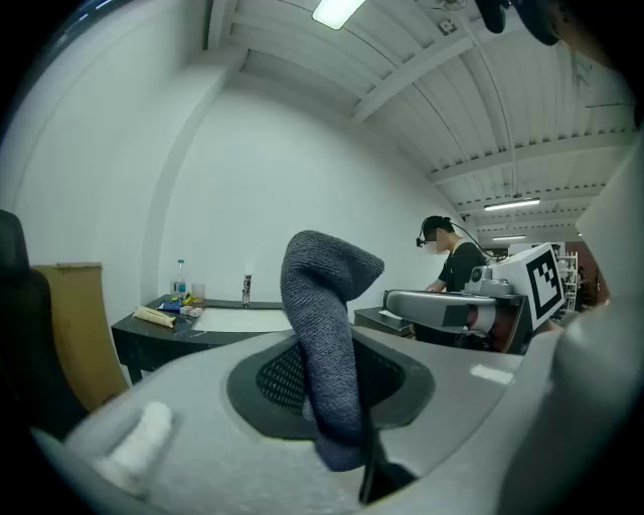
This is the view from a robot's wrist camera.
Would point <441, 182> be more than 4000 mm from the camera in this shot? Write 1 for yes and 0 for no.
0

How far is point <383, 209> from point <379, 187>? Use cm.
24.5

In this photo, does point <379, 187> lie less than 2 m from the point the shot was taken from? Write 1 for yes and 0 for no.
1

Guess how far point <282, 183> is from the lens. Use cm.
99.4

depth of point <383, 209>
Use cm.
149.3

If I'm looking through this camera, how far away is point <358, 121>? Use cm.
134.1

